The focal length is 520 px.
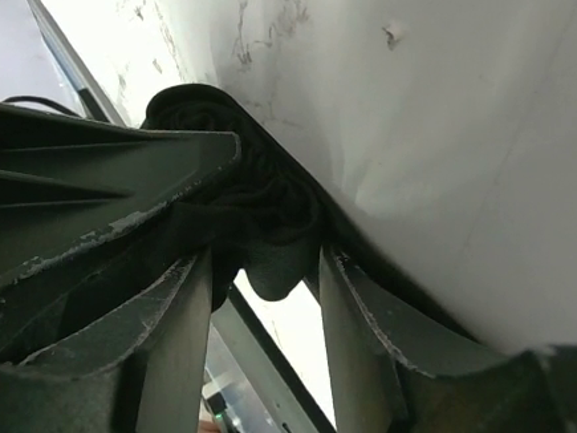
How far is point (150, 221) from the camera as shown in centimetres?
13.3

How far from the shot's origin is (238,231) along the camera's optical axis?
0.455ft

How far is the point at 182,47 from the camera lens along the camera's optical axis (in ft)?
0.62

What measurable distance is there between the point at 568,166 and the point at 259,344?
0.29m

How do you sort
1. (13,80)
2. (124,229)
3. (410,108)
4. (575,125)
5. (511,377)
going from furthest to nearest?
(13,80) > (124,229) > (410,108) > (575,125) > (511,377)

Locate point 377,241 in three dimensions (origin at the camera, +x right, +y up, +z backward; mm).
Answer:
(22, -6, -130)

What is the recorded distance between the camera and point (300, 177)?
148mm

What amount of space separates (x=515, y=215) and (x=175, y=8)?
0.451 ft

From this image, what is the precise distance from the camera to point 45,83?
71.4 centimetres

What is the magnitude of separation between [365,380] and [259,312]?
0.741ft

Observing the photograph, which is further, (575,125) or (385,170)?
(385,170)

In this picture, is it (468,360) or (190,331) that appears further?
(190,331)

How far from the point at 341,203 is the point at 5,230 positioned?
8.6cm

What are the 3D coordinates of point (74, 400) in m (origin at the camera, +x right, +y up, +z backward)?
(-0.019, -0.017, -0.047)

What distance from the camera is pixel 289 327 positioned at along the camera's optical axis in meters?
0.26

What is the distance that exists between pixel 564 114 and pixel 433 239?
0.149 feet

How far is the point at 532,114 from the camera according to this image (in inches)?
2.80

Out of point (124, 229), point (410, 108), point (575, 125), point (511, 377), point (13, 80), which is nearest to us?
point (511, 377)

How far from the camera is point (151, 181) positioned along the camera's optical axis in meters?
0.14

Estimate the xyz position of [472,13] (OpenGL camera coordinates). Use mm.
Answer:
(26, 28, -71)

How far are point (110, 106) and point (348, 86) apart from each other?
0.37m

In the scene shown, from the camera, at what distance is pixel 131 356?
7.4 cm
